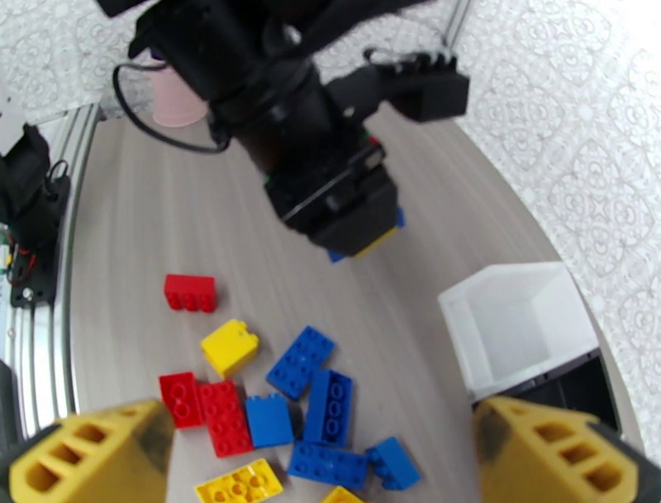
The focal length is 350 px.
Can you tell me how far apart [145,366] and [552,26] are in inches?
31.19

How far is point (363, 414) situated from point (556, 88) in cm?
60.5

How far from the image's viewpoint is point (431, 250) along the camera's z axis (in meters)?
0.43

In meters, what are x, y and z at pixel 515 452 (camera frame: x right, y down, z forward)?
(0.048, 0.050, 0.065)

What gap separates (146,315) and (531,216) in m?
0.61

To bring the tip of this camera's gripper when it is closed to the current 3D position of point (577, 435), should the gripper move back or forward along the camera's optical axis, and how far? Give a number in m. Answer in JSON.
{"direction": "back", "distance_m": 0.033}

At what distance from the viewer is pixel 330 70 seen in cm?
64.3

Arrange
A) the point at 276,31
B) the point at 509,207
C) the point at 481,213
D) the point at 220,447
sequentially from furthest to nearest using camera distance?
the point at 509,207
the point at 481,213
the point at 220,447
the point at 276,31

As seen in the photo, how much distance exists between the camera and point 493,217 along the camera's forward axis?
0.50 metres

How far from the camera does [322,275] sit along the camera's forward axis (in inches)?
14.52

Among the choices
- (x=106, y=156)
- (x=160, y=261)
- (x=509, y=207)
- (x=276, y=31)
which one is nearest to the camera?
(x=276, y=31)

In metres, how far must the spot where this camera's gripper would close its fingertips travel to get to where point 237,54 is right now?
0.14

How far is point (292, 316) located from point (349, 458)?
0.485 ft

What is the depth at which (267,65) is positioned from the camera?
0.435 ft

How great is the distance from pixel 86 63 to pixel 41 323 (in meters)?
0.48

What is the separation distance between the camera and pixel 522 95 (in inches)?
20.69

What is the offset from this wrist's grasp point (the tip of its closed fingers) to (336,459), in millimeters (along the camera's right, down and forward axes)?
(6, 115, 152)

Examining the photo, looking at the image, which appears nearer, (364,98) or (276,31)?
(276,31)

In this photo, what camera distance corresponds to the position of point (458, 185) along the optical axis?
0.53 m

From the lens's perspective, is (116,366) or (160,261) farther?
(160,261)

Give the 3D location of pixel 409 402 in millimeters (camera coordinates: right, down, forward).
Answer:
(80, 141, 304)

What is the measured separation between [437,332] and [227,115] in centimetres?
30.5

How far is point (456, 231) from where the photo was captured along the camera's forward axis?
459 millimetres

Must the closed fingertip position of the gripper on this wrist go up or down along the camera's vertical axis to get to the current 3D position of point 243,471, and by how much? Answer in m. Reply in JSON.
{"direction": "down", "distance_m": 0.120}

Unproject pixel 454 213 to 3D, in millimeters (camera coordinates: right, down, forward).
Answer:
(188, -61, 480)

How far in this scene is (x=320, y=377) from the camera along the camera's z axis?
0.904 ft
